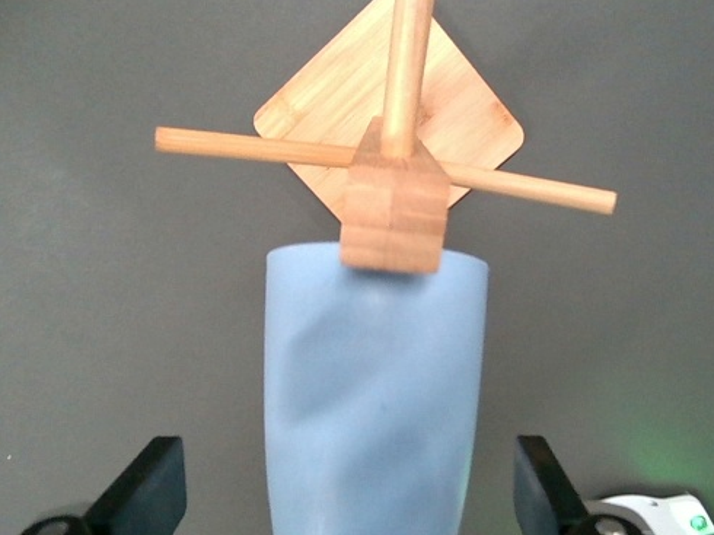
3D distance between the cup at (375, 416) and the surface at (541, 324):
381mm
depth separation the cup at (375, 416) to the surface at (666, 94):
285mm
the surface at (541, 324) camera range:
504mm
